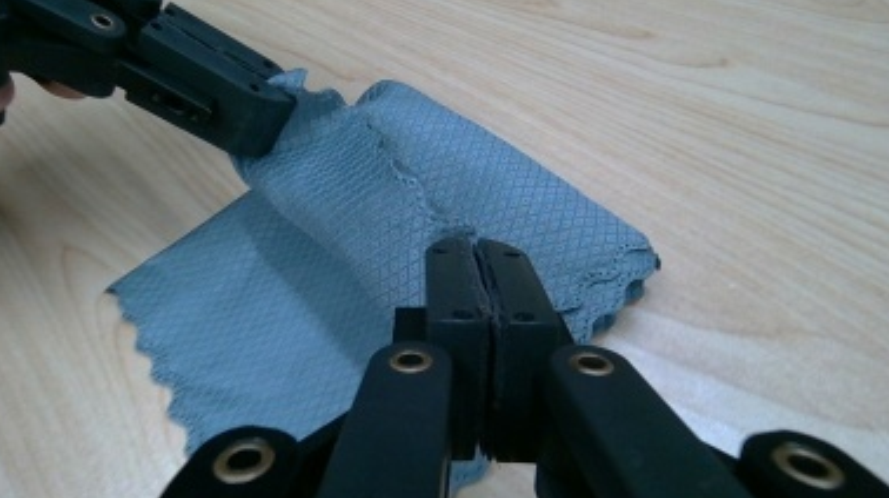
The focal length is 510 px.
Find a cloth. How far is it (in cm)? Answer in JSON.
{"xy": [259, 306], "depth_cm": 16.3}
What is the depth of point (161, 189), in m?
0.197
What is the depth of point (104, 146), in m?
0.216
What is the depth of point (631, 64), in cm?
20.7
